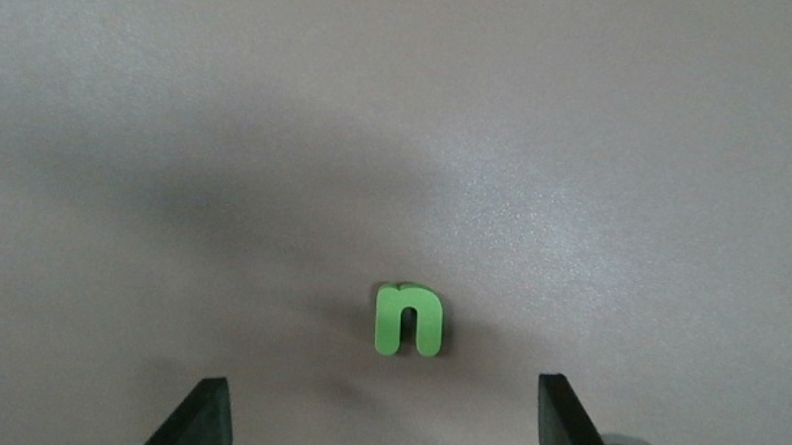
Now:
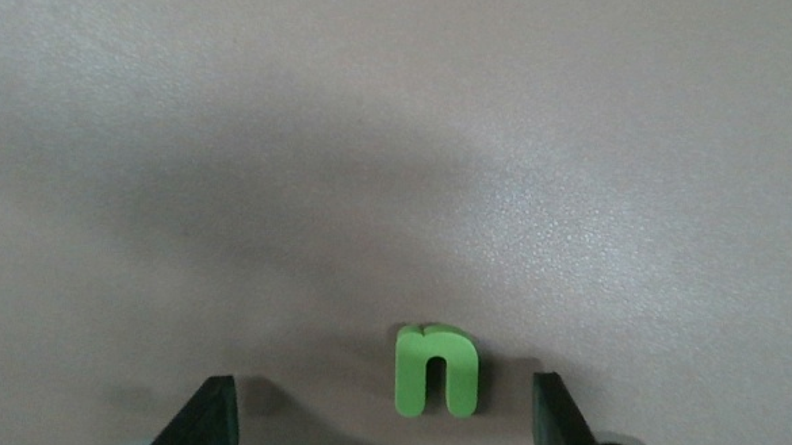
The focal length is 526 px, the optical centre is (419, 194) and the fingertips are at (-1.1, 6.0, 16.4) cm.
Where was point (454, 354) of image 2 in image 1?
[423, 305]
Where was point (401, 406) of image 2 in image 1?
[379, 346]
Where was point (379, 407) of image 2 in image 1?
[362, 348]
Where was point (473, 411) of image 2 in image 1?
[437, 352]
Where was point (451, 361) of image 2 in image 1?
[421, 311]
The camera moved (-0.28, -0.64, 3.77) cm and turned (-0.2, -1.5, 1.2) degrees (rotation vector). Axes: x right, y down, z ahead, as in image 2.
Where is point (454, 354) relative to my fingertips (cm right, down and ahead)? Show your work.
Match in image 1: (423, 305)
Lens distortion: small
Without the rotation = (423, 305) rotated by (0.2, 1.5, -1.2) degrees = (439, 303)
Parallax in y = 303 - 354 = -51 px
Pixels from centre = 303 - 194 = 109 px
Depth = (focal length * move down - pixels from centre * move ahead) / parallax = (526 * (-0.64) - 109 * 3.77) / (-51) = (-336.64 - 410.93) / (-51) = -747.57 / (-51) = 14.7 cm
Right of the camera = (x - centre x) * depth / focal length = (454 - 419) * 14.7 / 526 = 1.0 cm
Down from the camera = (y - centre y) * depth / focal length = (354 - 194) * 14.7 / 526 = 4.5 cm
From the fingertips = (right, down, depth) - fingertips = (1.0, 4.5, 14.7) - (-1.1, 6.0, 16.4) = (2.1, -1.5, -1.7) cm
Would closing now pinch that exact spot? maybe
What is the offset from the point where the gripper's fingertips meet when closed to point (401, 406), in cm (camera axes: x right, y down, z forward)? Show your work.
Match in image 1: (379, 346)
Lens distortion: small
Without the rotation = (379, 346) rotated by (0.2, 1.5, -1.2) degrees = (396, 344)
Parallax in y = 344 - 406 = -62 px
Pixels from centre = 344 - 194 = 150 px
Depth = (focal length * move down - pixels from centre * move ahead) / parallax = (526 * (-0.64) - 150 * 3.77) / (-62) = (-336.64 - 565.5) / (-62) = -902.14 / (-62) = 14.6 cm
Right of the camera = (x - centre x) * depth / focal length = (401 - 419) * 14.6 / 526 = -0.5 cm
Down from the camera = (y - centre y) * depth / focal length = (406 - 194) * 14.6 / 526 = 5.9 cm
From the fingertips = (right, down, depth) - fingertips = (-0.5, 5.9, 14.6) - (-1.1, 6.0, 16.4) = (0.6, -0.1, -1.8) cm
Would closing now pinch that exact spot? yes
